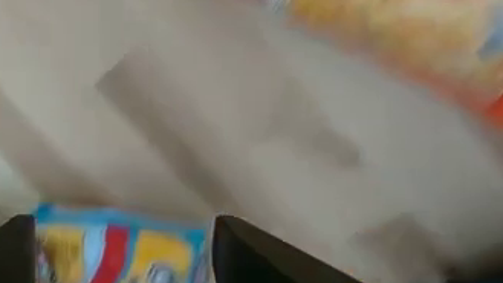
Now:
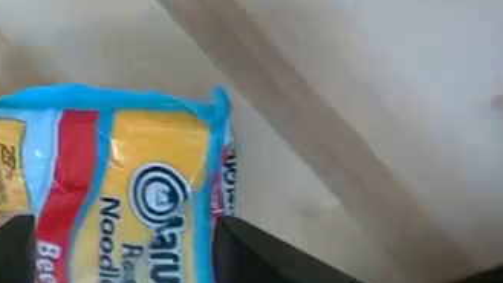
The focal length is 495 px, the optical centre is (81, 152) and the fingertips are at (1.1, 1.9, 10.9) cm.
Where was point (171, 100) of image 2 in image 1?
[173, 227]
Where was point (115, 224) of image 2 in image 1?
out of view
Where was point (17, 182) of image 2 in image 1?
[78, 264]
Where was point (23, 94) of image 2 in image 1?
[83, 211]
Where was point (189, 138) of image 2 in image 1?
[181, 249]
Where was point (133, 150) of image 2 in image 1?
[148, 253]
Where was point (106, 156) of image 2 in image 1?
[132, 255]
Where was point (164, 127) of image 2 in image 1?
[166, 243]
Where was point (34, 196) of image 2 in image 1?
[87, 273]
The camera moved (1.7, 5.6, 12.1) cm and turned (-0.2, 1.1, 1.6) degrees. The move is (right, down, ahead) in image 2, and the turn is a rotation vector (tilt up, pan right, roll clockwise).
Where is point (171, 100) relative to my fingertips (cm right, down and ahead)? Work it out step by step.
Match in image 1: (173, 227)
Lens distortion: small
Without the rotation = (173, 227) rotated by (0.2, -1.1, -1.6) degrees = (165, 223)
Parallax in y = 223 − 100 = 123 px
Pixels from centre = 223 − 152 = 71 px
Depth = (focal length × move down − pixels from centre × move ahead) / parallax = (495 × 5.6 − 71 × 12.1) / 123 = (2772 − 859.1) / 123 = 1912.9 / 123 = 15.6 cm
Right of the camera = (x − centre x) × depth / focal length = (171 − 81) × 15.6 / 495 = 2.8 cm
Down from the camera = (y − centre y) × depth / focal length = (100 − 152) × 15.6 / 495 = -1.6 cm
Offset = (right, down, depth) − fingertips = (2.8, -1.6, 15.6) − (1.1, 1.9, 10.9) = (1.7, -3.5, 4.7) cm
Between the fingers? no
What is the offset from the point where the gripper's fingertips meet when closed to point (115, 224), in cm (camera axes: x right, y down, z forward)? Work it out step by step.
Match in image 1: out of view, so can't triangulate
Estimated depth ≈ 17.4 cm
Right of the camera = (x − centre x) × depth / focal length = (115 − 81) × 17.4 / 495 = 1.2 cm
Down from the camera = (y − centre y) × depth / focal length = (224 − 152) × 17.4 / 495 = 2.5 cm
Offset = (right, down, depth) − fingertips = (1.2, 2.5, 17.4) − (1.1, 1.9, 10.9) = (0.1, 0.6, 6.5) cm
Between the fingers? no
